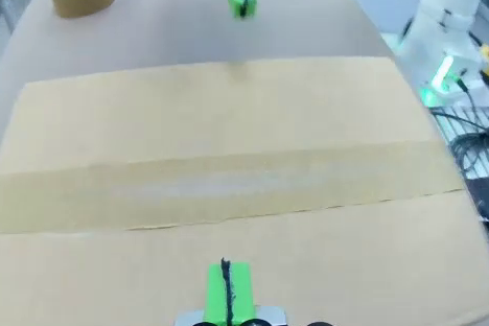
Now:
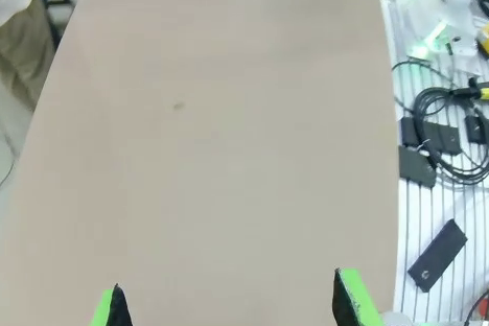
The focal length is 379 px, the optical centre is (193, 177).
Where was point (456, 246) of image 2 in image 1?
out of view
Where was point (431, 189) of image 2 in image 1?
out of view
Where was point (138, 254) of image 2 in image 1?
out of view
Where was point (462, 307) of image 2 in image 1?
out of view
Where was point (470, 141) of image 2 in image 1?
out of view
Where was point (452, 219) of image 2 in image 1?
out of view
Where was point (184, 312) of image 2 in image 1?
out of view
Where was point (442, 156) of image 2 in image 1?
out of view
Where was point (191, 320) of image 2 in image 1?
out of view
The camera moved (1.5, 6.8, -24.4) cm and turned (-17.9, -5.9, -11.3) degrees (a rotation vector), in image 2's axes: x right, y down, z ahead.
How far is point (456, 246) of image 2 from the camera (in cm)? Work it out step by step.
In image 1: out of view, so can't triangulate
Depth ≈ 61.4 cm
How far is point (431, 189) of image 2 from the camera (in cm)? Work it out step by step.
In image 1: out of view, so can't triangulate
Depth ≈ 67.0 cm
